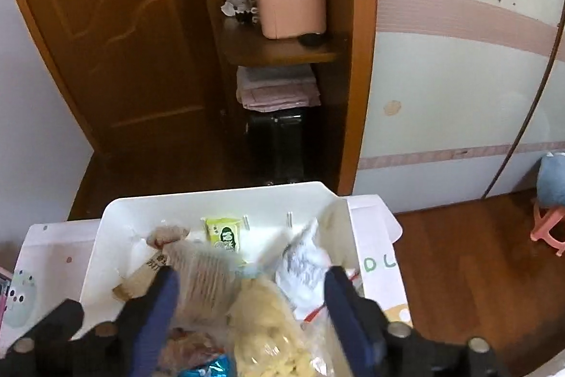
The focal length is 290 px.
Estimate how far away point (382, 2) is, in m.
0.48
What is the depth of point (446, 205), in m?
1.13
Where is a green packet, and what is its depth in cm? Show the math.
Pixel: (221, 231)
Edge pixels: (207, 232), (239, 235)
Size in pixels = sqrt((239 - 207)^2 + (235 - 232)^2) = 32 px
Real size ≈ 4.3 cm
Depth = focal length * real size / size in pixels = 290 * 4.3 / 32 = 39.0 cm
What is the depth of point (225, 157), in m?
1.47
